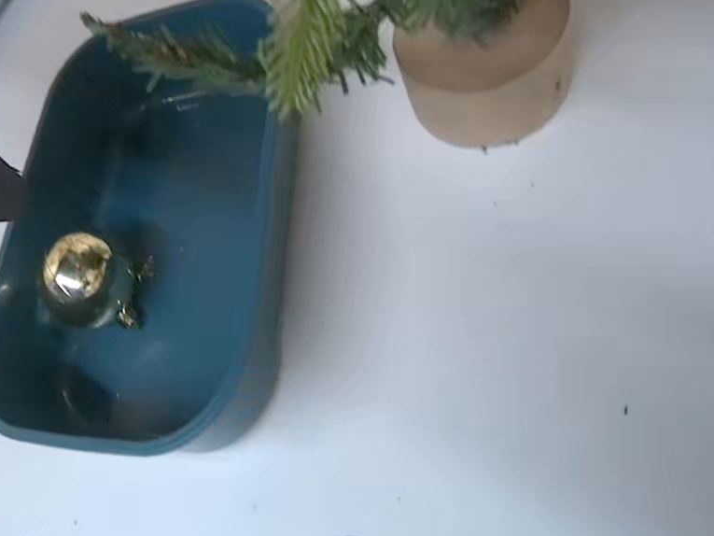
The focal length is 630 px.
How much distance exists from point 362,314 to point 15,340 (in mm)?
201

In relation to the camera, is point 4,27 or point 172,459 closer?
point 172,459

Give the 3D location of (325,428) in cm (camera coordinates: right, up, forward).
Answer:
(-1.8, -7.2, 31.9)

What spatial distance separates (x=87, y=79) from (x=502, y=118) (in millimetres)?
263

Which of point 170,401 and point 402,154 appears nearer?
point 170,401

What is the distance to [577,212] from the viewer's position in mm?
332

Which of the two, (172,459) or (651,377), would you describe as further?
(172,459)

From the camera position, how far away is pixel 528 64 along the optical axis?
1.030ft

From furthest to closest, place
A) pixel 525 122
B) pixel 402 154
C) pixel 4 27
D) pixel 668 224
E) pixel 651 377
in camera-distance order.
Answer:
pixel 4 27 > pixel 402 154 > pixel 525 122 > pixel 668 224 > pixel 651 377

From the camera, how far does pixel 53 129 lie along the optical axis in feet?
1.28

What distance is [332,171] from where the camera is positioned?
0.37 meters

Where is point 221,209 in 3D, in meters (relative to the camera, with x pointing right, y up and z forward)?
(-0.083, 0.033, 0.376)

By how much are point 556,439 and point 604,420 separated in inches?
0.76

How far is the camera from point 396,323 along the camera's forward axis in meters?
0.33

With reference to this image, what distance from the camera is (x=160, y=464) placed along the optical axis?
13.01 inches

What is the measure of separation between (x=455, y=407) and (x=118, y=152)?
0.27 m

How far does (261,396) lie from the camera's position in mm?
318

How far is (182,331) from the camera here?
0.35 m

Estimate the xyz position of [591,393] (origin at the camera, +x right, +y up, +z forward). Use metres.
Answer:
(0.091, -0.048, 0.302)

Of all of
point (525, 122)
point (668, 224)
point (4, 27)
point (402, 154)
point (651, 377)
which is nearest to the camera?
point (651, 377)

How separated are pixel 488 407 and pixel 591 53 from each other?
17.9cm

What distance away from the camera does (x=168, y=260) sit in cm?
37.3

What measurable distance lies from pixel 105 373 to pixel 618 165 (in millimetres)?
286
